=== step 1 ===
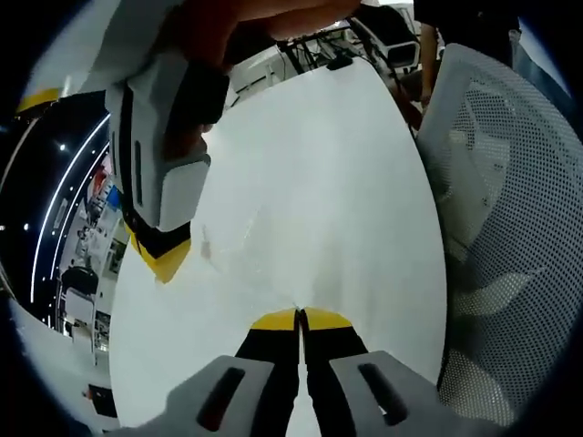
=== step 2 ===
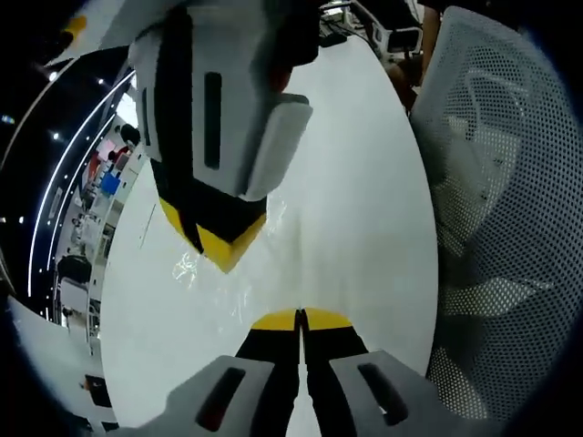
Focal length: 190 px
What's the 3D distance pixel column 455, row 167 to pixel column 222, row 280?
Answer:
277 mm
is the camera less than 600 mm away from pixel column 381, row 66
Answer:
yes
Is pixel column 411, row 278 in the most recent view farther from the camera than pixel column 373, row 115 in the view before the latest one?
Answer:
no
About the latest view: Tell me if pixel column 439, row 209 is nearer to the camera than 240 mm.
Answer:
yes
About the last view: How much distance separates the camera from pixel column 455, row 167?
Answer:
126 mm
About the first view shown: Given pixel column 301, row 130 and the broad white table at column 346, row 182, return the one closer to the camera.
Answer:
the broad white table at column 346, row 182
